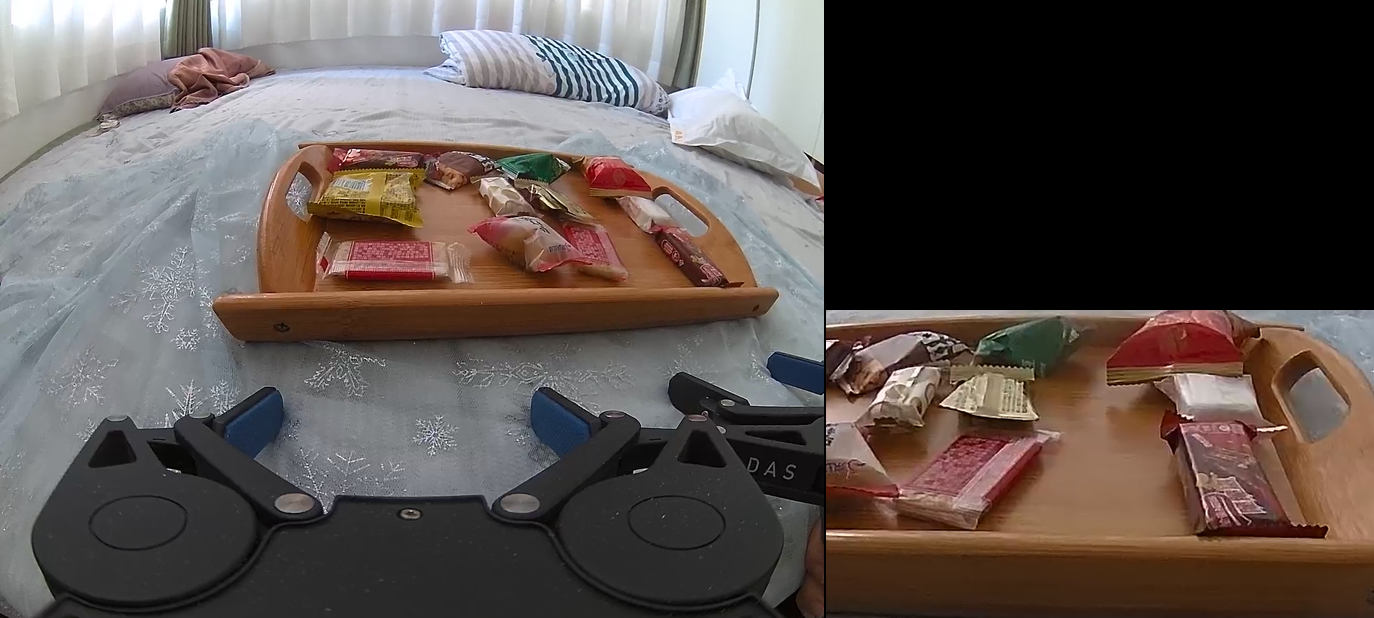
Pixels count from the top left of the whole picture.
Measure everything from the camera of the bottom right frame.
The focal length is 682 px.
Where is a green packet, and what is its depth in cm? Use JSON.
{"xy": [1033, 343], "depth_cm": 32.8}
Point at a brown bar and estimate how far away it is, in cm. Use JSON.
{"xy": [1233, 478], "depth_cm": 21.4}
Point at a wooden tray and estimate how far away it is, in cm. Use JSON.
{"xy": [987, 583], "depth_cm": 17.7}
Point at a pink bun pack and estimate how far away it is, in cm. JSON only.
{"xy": [828, 464], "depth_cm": 20.7}
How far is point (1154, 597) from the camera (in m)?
0.18
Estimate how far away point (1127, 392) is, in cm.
31.9
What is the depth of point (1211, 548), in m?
0.17
